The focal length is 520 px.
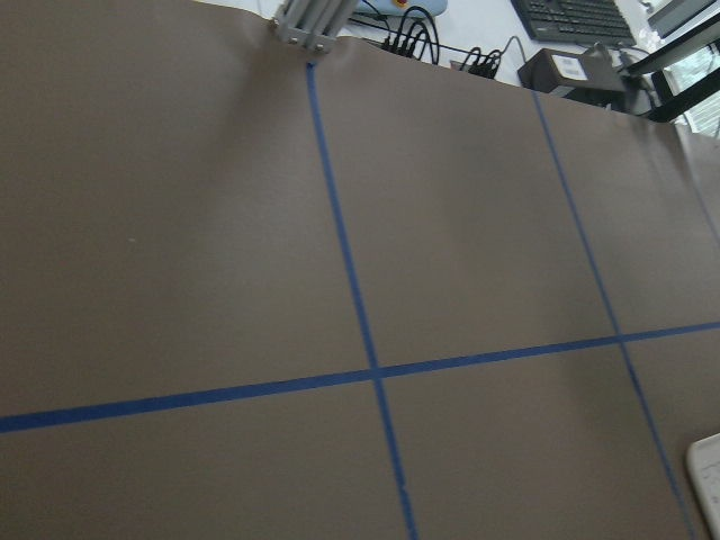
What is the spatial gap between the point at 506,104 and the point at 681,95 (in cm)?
60.4

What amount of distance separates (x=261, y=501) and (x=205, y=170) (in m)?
0.29

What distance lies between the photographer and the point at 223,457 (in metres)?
0.41

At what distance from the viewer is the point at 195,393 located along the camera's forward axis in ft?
1.35

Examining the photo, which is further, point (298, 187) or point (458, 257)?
point (458, 257)

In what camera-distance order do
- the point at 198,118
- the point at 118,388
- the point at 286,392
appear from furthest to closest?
the point at 198,118, the point at 286,392, the point at 118,388

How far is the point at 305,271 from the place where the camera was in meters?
0.50

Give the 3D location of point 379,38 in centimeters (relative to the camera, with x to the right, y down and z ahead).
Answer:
(3.1, -36.8, 82.3)

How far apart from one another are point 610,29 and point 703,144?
1.274 feet

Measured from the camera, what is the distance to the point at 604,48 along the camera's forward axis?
3.709 ft

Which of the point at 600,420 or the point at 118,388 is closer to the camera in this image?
the point at 118,388

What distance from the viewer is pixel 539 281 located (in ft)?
2.18

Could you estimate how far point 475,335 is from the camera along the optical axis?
578 mm

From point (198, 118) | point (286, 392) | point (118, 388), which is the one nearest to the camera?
point (118, 388)

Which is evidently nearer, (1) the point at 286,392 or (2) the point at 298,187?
(1) the point at 286,392

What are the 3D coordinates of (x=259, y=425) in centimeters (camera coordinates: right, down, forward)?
(-8.2, 12.6, 42.8)

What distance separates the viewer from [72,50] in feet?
1.50

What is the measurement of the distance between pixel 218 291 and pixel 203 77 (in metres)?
0.22

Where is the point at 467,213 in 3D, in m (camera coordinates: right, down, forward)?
(0.132, -0.072, 0.640)

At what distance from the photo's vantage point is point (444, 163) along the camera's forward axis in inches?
25.62

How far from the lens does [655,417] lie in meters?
0.68

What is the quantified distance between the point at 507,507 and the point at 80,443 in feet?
1.29

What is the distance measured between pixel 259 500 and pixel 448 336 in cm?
25.4
